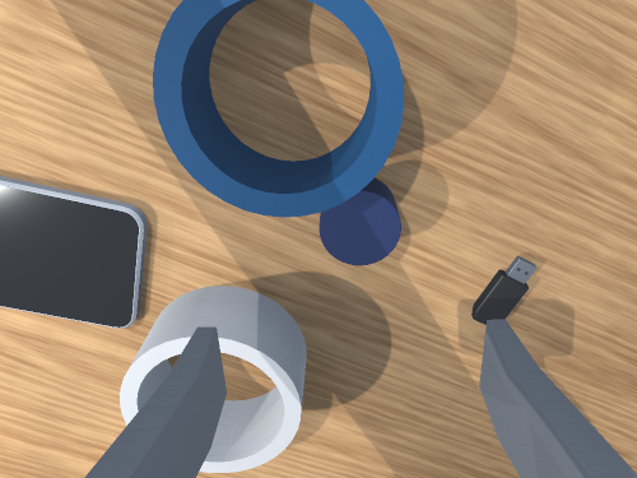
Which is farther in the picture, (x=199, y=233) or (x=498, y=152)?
(x=199, y=233)

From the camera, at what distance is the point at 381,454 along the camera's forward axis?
349mm

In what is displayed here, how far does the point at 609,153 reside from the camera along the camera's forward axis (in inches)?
10.02

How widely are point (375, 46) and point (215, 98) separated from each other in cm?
9.2

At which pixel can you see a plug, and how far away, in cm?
(503,292), 28.2 cm

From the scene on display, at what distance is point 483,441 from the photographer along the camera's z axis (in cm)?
34.1

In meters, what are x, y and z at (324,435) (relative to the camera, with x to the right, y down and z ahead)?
(0.004, 0.131, 0.343)

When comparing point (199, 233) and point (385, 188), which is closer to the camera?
point (385, 188)

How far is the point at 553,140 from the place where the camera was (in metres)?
0.25

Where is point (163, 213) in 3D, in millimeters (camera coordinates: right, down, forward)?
(-81, -13, 278)

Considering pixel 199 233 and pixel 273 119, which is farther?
pixel 199 233

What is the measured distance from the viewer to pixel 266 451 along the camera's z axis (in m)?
0.28

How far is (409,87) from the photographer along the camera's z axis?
0.24m

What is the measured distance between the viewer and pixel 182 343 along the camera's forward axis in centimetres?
25.5

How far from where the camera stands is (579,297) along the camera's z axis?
0.955 feet

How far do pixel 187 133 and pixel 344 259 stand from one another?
3.79 inches

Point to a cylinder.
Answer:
[362,226]

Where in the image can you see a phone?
[43,249]

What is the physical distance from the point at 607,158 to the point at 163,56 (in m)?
0.21

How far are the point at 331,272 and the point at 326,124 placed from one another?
83mm
